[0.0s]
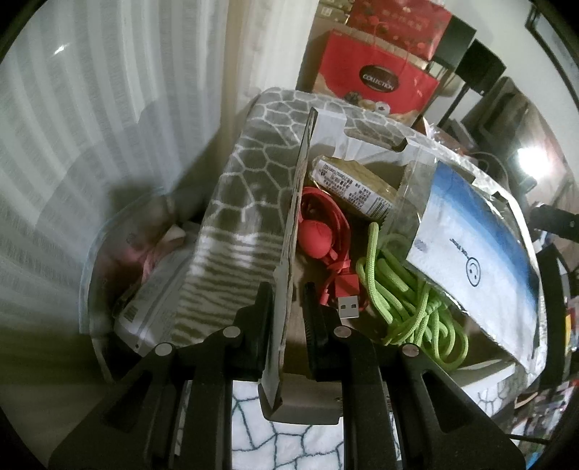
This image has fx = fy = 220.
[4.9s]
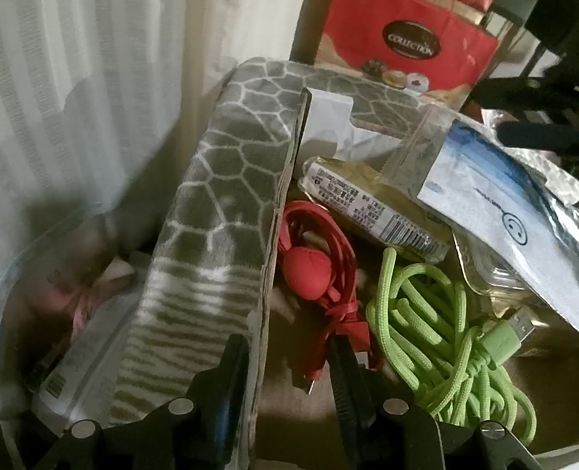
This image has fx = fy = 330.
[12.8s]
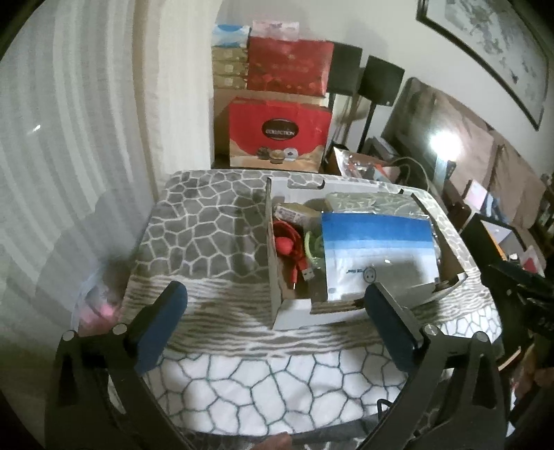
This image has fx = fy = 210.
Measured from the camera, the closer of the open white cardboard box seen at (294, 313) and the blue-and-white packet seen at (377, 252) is the open white cardboard box.
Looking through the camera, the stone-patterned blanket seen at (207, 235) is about 28.1 cm away.
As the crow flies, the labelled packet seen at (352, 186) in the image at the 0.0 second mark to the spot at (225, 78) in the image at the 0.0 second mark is 27.5 cm.
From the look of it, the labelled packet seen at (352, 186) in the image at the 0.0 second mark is 12.7 cm from the camera.
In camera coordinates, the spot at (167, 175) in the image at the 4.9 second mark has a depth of 43.1 cm.
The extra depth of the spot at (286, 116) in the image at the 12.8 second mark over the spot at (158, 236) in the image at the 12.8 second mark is 33.5 cm.
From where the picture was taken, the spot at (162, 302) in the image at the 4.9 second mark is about 14.9 cm away.
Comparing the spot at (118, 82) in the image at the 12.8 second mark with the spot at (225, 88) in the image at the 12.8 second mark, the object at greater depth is the spot at (225, 88) in the image at the 12.8 second mark.
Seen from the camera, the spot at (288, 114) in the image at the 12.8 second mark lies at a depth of 59.9 cm.
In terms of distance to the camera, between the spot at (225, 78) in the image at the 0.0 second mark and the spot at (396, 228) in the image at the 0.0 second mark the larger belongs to the spot at (225, 78) in the image at the 0.0 second mark.
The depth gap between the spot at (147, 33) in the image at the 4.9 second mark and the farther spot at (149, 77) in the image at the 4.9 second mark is 4.5 cm.
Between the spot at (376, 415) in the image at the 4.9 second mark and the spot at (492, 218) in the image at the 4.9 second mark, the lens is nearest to the spot at (376, 415) in the image at the 4.9 second mark.
